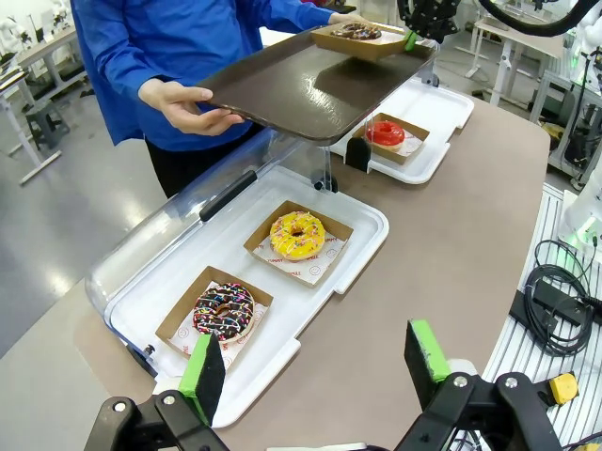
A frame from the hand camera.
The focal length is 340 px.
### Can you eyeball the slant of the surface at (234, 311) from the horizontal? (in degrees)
8 degrees

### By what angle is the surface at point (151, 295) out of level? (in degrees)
2 degrees

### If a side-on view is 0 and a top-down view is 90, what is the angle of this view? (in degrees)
49 degrees

